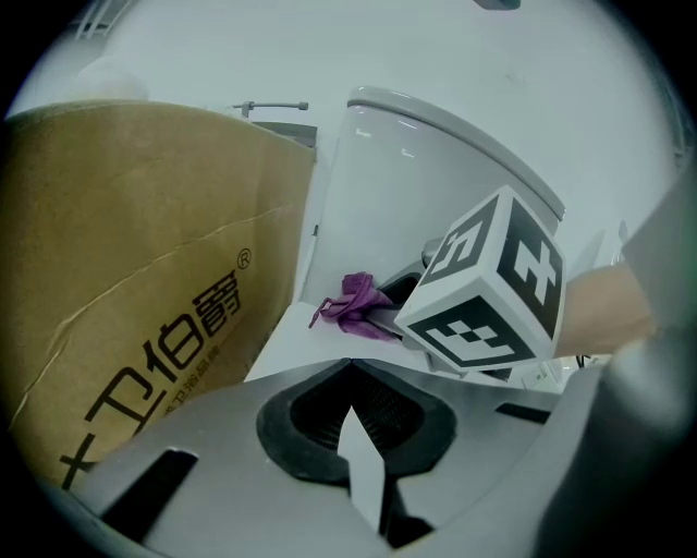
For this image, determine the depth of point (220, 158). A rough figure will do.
Close to 12 cm.

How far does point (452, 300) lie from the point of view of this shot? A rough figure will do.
6 cm or so.

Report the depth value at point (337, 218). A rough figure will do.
About 21 cm from the camera.

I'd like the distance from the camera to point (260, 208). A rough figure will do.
Depth: 24 cm.

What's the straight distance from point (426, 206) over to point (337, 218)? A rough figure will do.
About 11 cm, straight-line.

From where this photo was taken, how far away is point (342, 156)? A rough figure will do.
17 cm, roughly.

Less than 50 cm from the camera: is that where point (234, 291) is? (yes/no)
Yes.

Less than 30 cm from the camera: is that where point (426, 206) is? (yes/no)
Yes.

